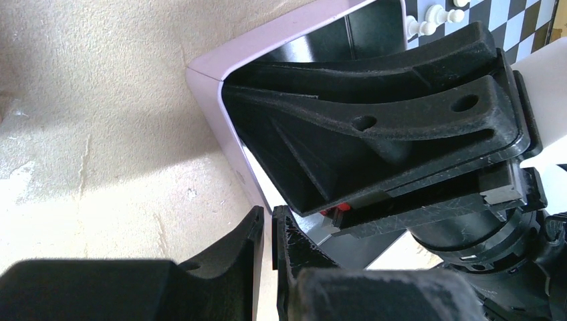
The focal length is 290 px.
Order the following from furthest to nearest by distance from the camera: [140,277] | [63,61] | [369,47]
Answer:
[369,47], [63,61], [140,277]

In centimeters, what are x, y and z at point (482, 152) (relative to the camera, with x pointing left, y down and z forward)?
(-5.9, -0.3, 8.6)

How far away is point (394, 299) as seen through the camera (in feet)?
0.10

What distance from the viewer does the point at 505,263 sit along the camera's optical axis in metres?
0.14

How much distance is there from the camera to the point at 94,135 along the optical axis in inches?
5.56

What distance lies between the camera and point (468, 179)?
0.327 ft

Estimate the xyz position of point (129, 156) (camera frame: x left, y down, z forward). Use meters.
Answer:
(0.085, -0.004, 0.154)

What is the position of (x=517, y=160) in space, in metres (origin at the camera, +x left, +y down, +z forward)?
(-0.075, -0.001, 0.092)

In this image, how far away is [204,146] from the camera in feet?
0.57

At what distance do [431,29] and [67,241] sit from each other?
0.26 metres

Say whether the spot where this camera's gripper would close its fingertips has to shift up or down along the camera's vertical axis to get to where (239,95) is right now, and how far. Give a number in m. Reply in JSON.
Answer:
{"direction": "up", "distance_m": 0.056}

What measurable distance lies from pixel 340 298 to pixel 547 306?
0.570 ft

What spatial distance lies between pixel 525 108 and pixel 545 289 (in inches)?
3.75

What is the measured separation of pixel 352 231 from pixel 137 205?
12.2cm

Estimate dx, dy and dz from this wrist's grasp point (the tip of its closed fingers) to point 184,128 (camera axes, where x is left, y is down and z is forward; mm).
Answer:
(51, -45, 16)

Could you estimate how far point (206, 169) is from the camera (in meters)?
0.18

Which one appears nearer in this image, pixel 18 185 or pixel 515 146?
pixel 515 146

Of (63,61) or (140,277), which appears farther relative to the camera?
(63,61)

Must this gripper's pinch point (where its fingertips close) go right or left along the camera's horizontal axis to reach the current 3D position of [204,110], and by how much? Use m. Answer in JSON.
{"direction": "left", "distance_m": 0.037}

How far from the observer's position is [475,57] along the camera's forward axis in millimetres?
111

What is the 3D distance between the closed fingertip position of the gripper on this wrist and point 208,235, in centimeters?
7.4

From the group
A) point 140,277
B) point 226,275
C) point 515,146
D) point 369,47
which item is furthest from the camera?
point 369,47

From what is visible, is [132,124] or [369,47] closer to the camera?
[132,124]

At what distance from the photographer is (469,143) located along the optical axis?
0.09 m

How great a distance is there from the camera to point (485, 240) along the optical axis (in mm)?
126

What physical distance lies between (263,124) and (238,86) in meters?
0.02

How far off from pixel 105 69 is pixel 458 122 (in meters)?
0.15
